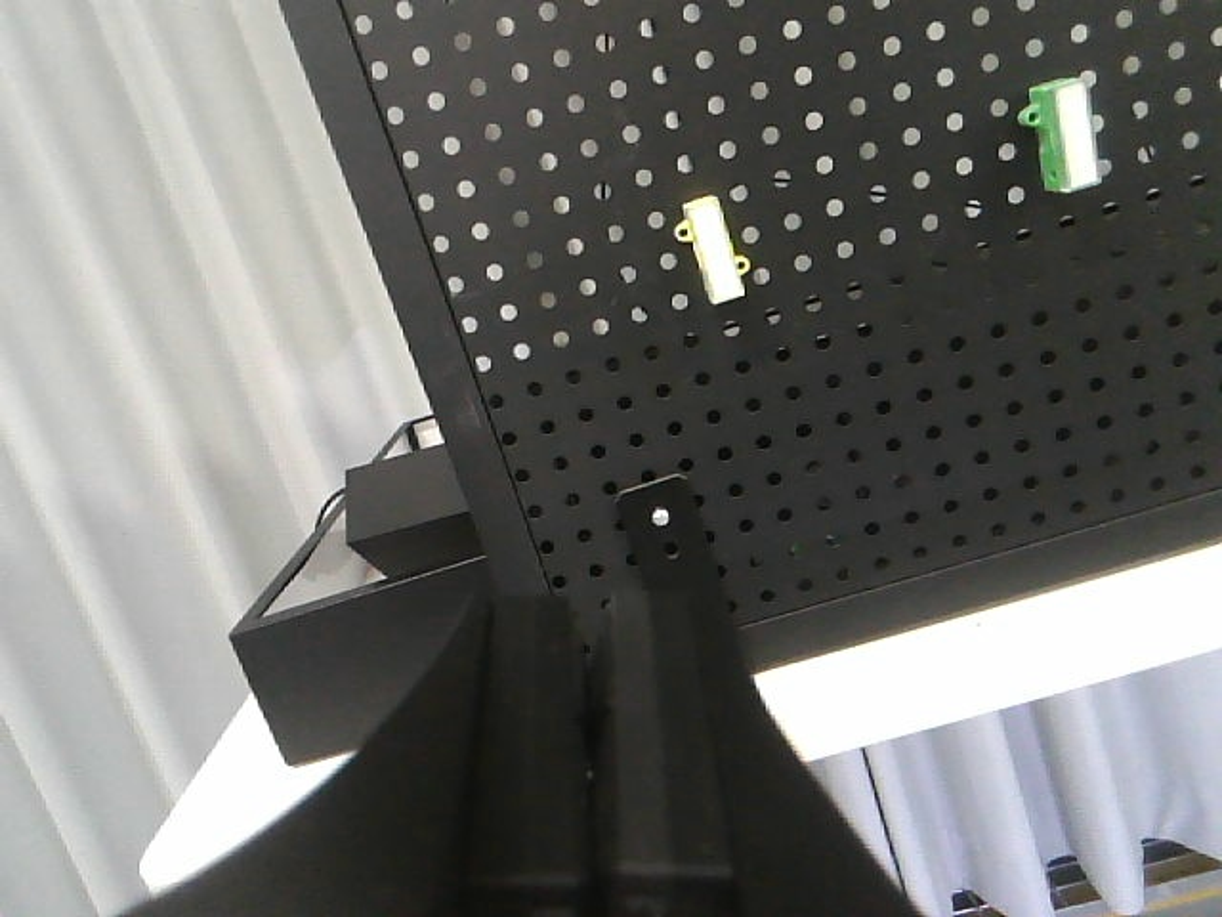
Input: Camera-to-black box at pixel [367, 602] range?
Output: 0.424 metres
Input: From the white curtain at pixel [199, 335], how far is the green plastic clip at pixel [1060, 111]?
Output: 1.016 metres
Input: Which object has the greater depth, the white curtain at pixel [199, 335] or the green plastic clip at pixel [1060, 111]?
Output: the white curtain
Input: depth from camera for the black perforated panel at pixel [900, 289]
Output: 0.358 metres
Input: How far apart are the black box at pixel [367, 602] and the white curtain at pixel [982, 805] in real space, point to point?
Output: 1.047 metres
